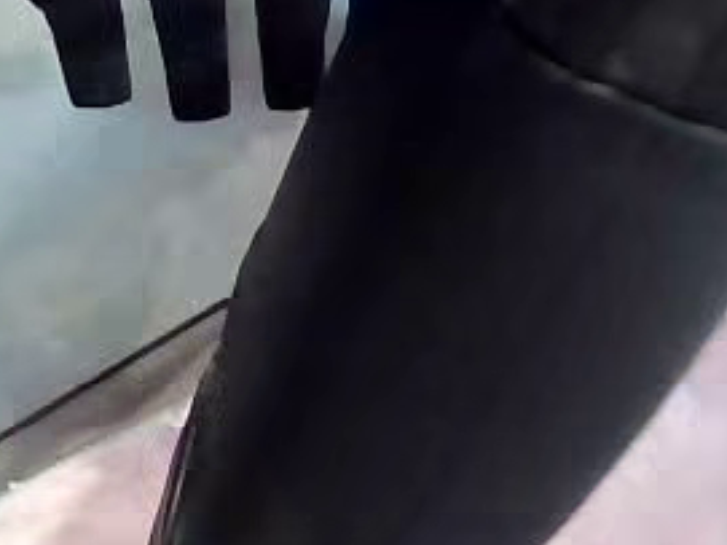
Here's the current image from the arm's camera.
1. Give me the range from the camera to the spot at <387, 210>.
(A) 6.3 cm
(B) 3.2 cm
(A) 6.3 cm
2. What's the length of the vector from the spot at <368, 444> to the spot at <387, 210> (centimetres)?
2.3 cm
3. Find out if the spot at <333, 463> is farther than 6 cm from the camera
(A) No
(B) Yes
(B) Yes
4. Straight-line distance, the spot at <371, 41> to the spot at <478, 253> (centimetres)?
1.9 cm
